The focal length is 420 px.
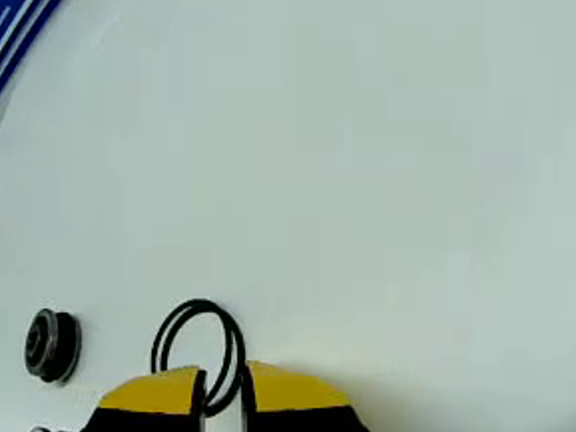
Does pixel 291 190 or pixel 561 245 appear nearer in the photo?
pixel 561 245

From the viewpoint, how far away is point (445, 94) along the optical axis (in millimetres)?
123

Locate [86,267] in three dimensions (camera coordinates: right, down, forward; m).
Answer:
(-0.121, 0.034, 0.235)

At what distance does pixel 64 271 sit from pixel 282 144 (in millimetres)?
188

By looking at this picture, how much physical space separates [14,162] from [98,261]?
427mm

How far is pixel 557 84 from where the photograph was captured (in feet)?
0.32

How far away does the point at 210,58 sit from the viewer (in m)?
0.23

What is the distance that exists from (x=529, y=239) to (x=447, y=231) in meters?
0.02

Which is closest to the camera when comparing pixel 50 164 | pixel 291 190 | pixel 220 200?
pixel 291 190

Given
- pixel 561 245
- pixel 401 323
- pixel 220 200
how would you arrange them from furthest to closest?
pixel 220 200, pixel 401 323, pixel 561 245

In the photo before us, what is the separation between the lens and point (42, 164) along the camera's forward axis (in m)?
0.40

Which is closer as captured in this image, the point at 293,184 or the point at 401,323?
the point at 401,323

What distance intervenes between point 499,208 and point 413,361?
0.04 metres

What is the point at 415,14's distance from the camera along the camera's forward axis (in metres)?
0.14

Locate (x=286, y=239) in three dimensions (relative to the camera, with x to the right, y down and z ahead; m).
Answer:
(-0.001, 0.008, 0.145)

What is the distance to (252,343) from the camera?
0.14 m

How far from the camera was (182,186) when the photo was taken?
7.82 inches

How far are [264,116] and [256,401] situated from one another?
0.400 feet

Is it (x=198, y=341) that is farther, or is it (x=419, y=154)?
(x=198, y=341)

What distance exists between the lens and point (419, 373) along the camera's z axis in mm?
99

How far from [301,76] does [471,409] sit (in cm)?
14.0

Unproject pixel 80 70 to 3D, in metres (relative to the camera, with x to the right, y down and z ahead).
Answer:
(-0.254, -0.178, 0.452)

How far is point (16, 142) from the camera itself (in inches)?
22.78
